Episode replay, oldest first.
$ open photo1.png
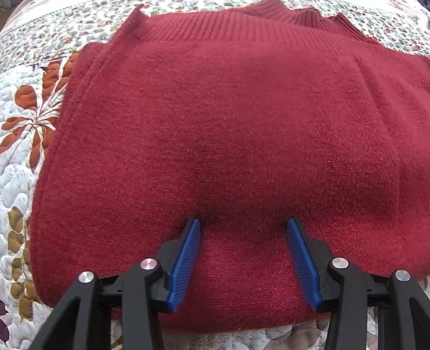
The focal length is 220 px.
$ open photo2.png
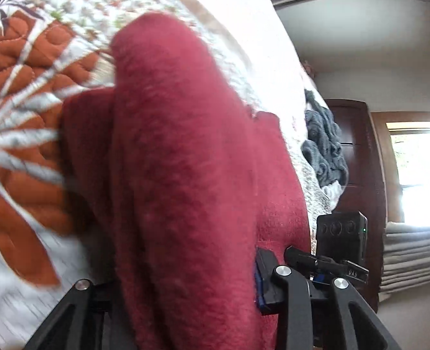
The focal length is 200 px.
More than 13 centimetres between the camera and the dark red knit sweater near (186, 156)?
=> no
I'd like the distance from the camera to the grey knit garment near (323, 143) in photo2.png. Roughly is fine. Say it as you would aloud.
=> eighty-nine centimetres
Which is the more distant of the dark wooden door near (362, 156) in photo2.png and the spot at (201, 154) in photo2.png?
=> the dark wooden door near (362, 156) in photo2.png
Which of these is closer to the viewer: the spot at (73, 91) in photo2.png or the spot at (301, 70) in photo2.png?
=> the spot at (73, 91) in photo2.png
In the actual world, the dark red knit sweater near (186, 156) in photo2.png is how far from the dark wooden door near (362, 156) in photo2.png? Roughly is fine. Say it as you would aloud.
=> one hundred sixty-six centimetres
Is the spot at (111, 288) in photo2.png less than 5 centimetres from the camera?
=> no
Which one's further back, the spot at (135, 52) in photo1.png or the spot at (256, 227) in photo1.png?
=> the spot at (135, 52) in photo1.png
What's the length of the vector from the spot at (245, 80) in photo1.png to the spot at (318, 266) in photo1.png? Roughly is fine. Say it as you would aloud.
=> thirteen centimetres
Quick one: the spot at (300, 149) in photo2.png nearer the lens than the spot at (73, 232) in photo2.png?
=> no
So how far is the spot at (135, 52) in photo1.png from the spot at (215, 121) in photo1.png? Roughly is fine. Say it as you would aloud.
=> eleven centimetres
